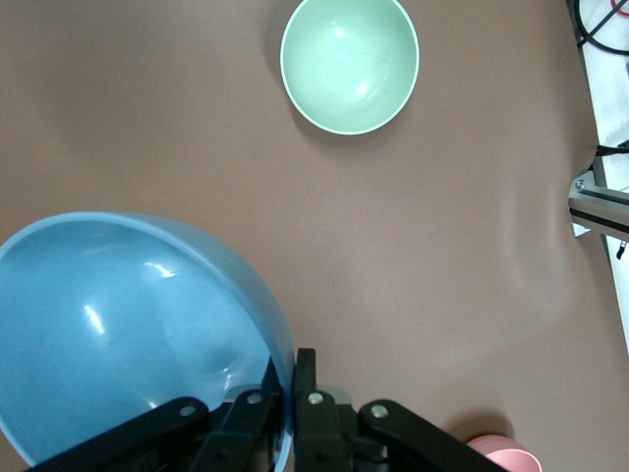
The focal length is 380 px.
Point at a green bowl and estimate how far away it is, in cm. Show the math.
Location: (350, 51)
Endpoints: (281, 67), (418, 67)
Apparent size = 418 - 281 = 137 px
Real size ≈ 13.3 cm
Depth = focal length · real size / apparent size = 380 · 13.3 / 137 = 36.9 cm
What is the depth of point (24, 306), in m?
0.156
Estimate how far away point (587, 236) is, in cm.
51.5
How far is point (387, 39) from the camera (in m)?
0.392
